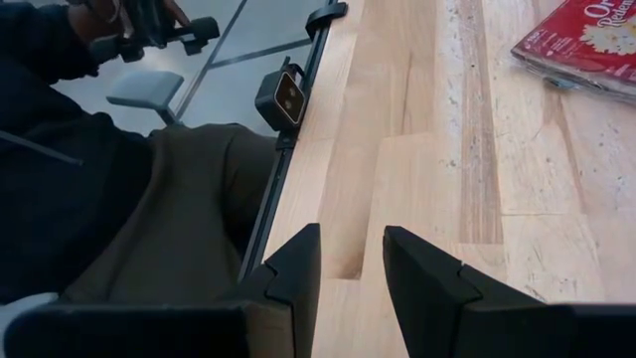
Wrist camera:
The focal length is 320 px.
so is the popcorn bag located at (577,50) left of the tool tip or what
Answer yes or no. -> no
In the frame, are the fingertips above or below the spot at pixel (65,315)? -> above
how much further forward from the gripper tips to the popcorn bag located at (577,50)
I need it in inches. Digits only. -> 7.0
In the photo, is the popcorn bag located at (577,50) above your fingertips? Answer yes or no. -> yes
